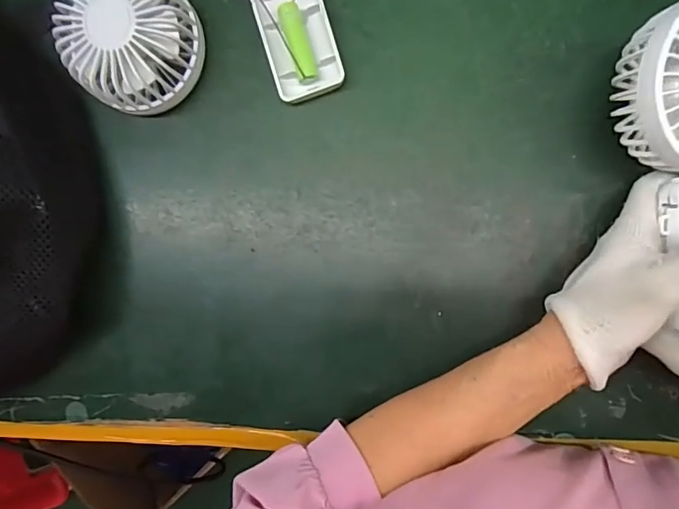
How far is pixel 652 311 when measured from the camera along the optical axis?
9.77 inches

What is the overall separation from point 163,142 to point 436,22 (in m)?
0.20

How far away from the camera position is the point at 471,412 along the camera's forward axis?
27.7cm

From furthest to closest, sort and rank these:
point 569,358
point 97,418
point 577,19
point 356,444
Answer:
point 97,418 → point 577,19 → point 356,444 → point 569,358

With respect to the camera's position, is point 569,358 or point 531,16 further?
point 531,16

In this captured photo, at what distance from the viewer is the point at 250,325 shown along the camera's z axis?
35.7 centimetres

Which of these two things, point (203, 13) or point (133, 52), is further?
point (203, 13)

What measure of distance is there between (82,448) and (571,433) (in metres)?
1.00

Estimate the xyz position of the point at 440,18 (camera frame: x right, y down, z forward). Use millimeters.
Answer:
(66, -152, 336)

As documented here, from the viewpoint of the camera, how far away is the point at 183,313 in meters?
0.36

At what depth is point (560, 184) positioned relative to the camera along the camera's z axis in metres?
0.33

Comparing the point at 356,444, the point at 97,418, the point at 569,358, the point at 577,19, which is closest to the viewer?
the point at 569,358

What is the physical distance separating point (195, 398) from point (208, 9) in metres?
0.27

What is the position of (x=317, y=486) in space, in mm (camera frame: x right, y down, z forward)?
(-13, 136, 273)

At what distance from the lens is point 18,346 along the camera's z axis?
1.120 feet

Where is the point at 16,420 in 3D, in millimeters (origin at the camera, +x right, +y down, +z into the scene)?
(-245, 128, 366)

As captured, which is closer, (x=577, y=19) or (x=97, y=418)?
(x=577, y=19)

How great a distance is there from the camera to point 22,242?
0.32 m

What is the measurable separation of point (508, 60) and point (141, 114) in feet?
0.81

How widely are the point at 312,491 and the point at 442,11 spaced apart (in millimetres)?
311

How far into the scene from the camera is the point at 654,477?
0.26 meters

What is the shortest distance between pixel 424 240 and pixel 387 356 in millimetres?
85

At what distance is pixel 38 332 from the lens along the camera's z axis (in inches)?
13.63
